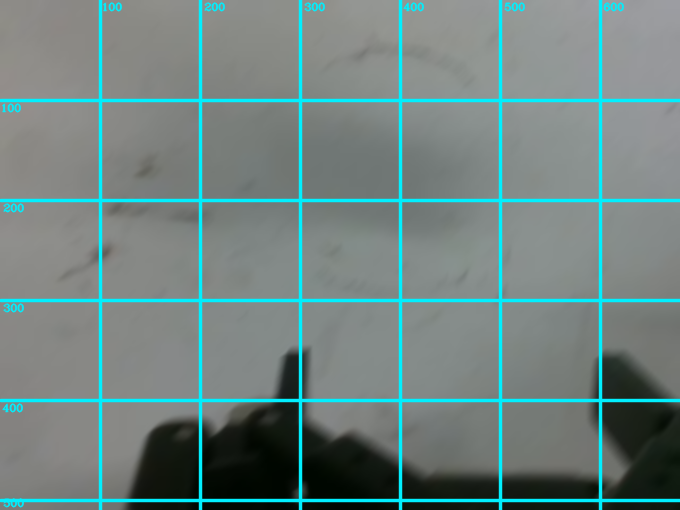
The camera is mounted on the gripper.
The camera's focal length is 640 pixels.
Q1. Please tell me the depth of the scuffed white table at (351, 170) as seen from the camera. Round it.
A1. About 28 cm.

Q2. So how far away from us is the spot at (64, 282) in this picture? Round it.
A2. Close to 29 cm.

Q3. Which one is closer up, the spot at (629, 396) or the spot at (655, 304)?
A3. Looks like the spot at (629, 396).

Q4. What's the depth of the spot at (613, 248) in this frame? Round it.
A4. The depth is 27 cm.

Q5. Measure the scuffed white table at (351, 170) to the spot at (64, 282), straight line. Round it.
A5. Estimated: 14 cm.

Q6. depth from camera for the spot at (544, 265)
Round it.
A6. The spot at (544, 265) sits about 28 cm away.

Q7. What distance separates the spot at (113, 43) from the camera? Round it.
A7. I'd say 27 cm.

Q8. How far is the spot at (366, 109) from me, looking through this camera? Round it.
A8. Somewhere near 27 cm.

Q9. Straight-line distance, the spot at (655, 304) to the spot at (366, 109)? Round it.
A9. My estimate is 15 cm.

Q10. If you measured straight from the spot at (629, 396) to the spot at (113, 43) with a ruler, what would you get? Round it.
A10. I get 24 cm.

